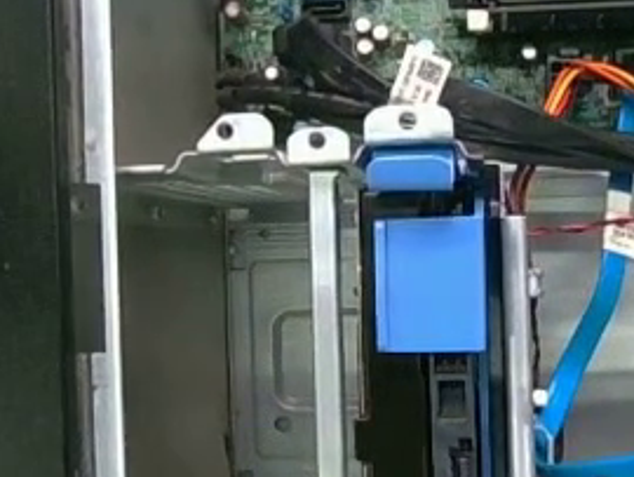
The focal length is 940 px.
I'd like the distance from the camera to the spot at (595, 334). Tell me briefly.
It's about 259 millimetres away.
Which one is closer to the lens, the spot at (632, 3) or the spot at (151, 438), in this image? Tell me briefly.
The nearer one is the spot at (151, 438).
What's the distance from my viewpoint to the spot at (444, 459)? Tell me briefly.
It's 184 millimetres away.
